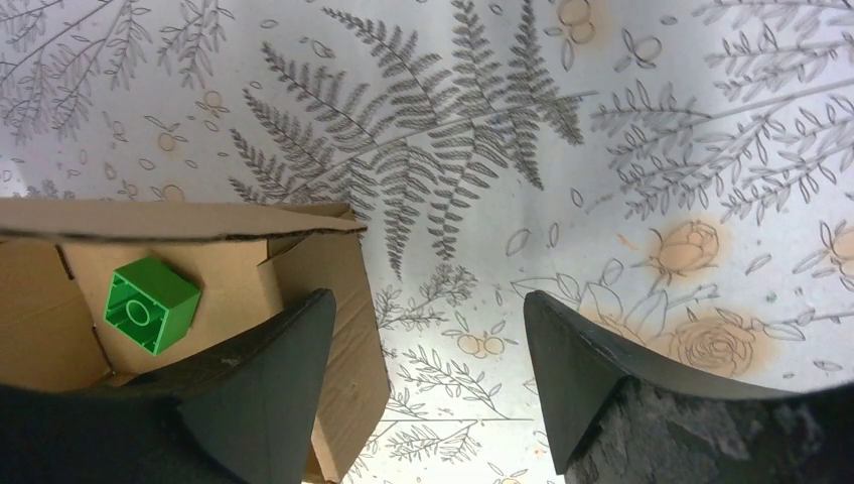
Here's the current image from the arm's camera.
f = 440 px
Counting pixel columns from the left edge, does the green cube at pixel 152,299 come after the middle column?
No.
Is the box at pixel 262,254 closer to the right or left edge of the photo?
Left.
If the robot turned its wrist camera as little as possible so that the box at pixel 262,254 ended up dead centre, would it turn right or left?
Left.
